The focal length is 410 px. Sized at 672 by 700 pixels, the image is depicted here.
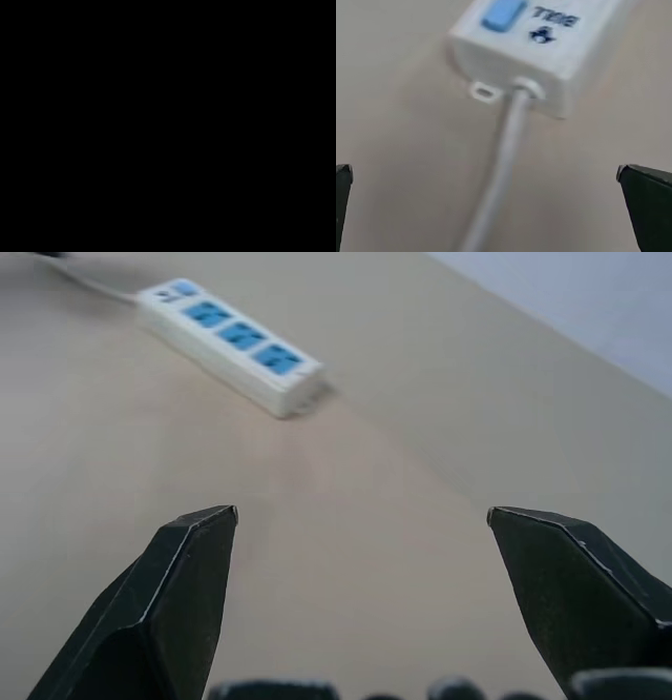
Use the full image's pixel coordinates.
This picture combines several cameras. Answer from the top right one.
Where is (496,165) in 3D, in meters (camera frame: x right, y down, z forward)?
(-0.004, 0.017, 0.178)

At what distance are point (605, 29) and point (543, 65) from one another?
0.03m

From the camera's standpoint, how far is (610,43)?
0.634 ft

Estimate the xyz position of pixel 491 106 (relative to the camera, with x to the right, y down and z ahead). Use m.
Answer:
(-0.007, -0.009, 0.196)

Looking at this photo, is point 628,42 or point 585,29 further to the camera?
point 628,42

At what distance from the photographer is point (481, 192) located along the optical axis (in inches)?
6.73

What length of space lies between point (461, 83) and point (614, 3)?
7.7 centimetres

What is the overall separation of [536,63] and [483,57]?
1.01 inches

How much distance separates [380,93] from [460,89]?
0.139 ft

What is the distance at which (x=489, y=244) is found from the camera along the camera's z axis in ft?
0.51

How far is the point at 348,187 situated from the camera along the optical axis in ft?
0.32

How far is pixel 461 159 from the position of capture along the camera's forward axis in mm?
183

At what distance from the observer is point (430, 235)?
160 mm

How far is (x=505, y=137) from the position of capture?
18.3cm

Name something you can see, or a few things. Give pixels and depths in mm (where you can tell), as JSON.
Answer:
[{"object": "blue switch", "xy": [502, 10], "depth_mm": 175}, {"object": "thin white cord", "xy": [493, 200]}]

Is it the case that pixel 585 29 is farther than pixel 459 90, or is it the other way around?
pixel 459 90

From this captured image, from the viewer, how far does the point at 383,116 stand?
0.660ft
